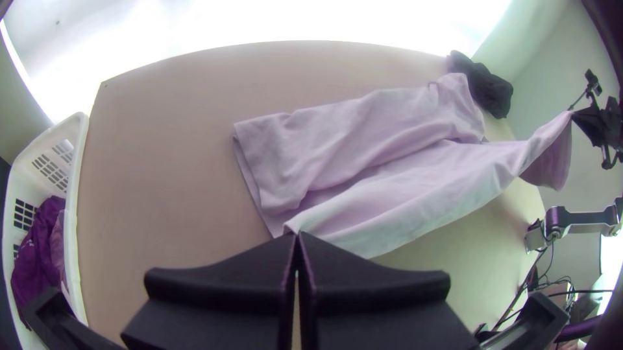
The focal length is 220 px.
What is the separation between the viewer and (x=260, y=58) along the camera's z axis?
409 millimetres

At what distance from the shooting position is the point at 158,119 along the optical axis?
0.314 metres

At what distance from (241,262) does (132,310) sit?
0.276 m

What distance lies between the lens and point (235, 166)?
300 mm

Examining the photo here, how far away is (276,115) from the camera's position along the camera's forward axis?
0.319m

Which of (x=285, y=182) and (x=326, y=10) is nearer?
(x=285, y=182)

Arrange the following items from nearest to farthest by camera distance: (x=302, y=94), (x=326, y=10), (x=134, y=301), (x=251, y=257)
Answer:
(x=251, y=257) < (x=134, y=301) < (x=302, y=94) < (x=326, y=10)

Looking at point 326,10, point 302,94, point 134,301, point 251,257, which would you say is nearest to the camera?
point 251,257

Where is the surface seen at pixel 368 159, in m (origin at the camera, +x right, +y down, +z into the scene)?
(0.099, -0.027, 0.295)

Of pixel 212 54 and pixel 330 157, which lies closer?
pixel 330 157

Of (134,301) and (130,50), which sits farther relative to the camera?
(130,50)

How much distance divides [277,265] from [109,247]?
30.6 centimetres

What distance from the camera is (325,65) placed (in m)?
0.427

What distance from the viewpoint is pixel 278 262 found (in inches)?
2.57

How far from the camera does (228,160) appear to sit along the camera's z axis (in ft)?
0.991

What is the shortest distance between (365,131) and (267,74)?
0.213 meters

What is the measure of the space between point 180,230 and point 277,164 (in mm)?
154

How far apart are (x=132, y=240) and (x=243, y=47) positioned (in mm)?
427

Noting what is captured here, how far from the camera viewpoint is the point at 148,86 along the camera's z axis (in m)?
0.341

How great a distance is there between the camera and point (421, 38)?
636 mm

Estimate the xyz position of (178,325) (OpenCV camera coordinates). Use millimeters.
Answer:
(-25, 31, 35)

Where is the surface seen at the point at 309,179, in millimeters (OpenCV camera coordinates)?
(16, 0, 270)

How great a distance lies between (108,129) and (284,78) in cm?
34.6
